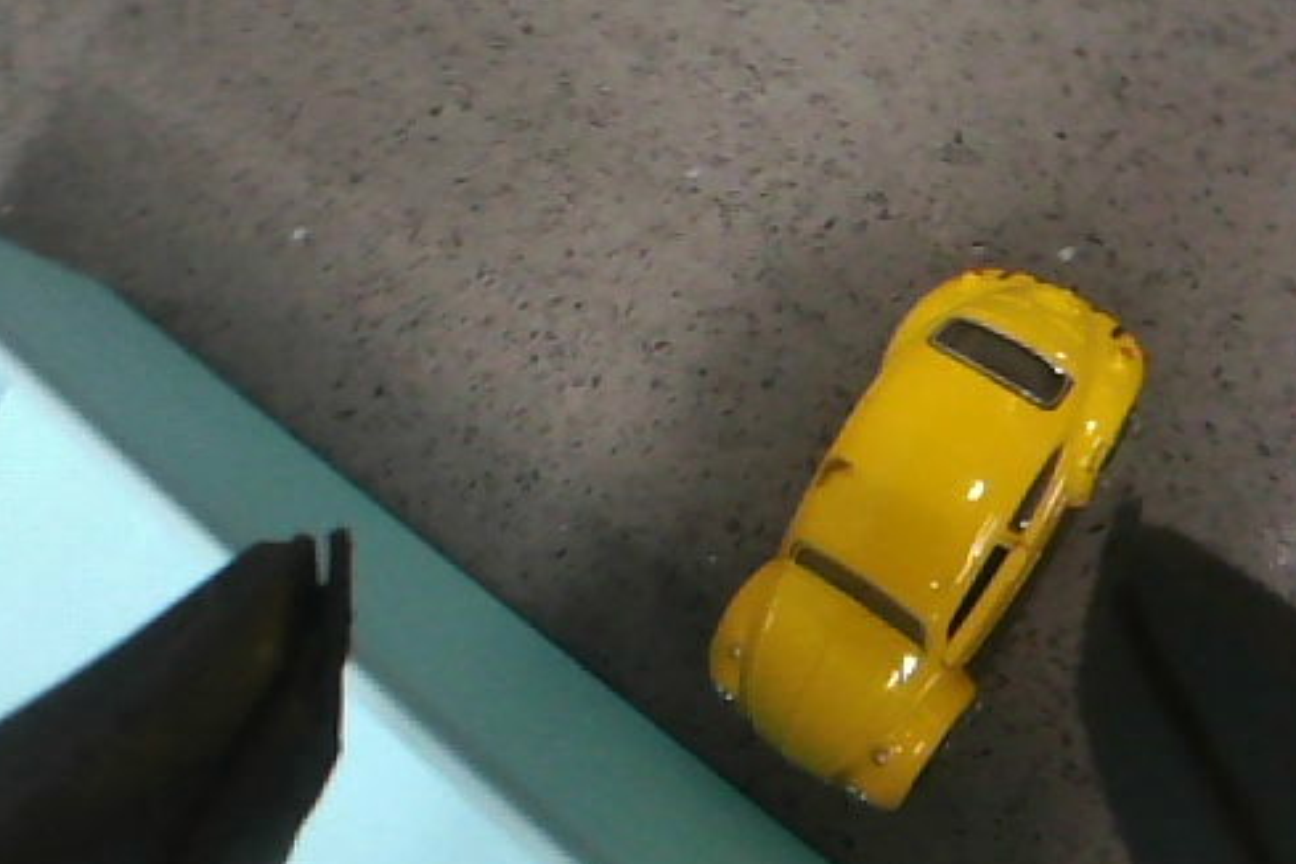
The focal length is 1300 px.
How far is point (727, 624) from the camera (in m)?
0.253
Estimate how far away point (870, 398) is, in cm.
24.5
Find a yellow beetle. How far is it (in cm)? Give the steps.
Position in the image: (981, 433)
Edge pixels: (788, 755), (1072, 292)
Apparent span = sqrt((1072 - 788)^2 + (755 - 292)^2) = 543 px
Real span: about 10.3 cm
Distance from the camera = focal length * real span / apparent span = 1300 * 10.3 / 543 = 24.7 cm
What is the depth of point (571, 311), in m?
0.312
